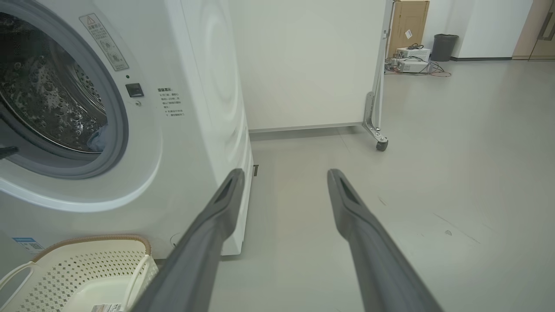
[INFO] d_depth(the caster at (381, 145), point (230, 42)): 397 mm
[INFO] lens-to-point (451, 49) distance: 2210 mm
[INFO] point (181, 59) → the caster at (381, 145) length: 925 mm
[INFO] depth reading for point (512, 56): 2158 mm
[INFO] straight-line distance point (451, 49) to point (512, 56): 698 mm
